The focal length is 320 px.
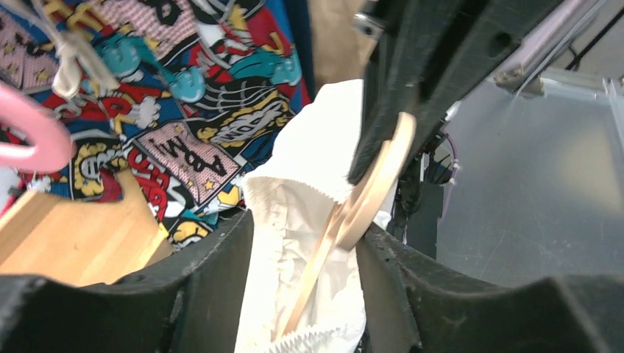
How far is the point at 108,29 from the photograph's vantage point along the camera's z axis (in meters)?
0.344

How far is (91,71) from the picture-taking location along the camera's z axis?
36.4cm

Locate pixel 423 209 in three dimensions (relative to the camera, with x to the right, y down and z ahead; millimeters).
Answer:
(211, 55, 571)

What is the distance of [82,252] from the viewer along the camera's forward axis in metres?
0.500

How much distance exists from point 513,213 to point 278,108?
0.469 meters

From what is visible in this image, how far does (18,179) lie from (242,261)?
59.7cm

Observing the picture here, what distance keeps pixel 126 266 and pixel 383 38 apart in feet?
1.664

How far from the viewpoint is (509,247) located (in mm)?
549

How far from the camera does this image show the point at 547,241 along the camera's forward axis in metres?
0.558

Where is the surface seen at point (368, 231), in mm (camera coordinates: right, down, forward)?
(23, 20, 121)

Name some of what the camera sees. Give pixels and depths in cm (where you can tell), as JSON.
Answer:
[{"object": "shorts", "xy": [213, 110], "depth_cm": 40.9}, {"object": "hanger", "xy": [374, 187]}]

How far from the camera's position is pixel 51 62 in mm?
401

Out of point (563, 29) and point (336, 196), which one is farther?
point (563, 29)

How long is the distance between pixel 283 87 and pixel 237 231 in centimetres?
32.0

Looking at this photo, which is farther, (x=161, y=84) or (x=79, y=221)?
(x=79, y=221)

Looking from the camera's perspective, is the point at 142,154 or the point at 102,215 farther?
the point at 102,215

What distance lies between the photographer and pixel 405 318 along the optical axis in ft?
0.242

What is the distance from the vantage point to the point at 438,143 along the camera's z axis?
1.637 ft
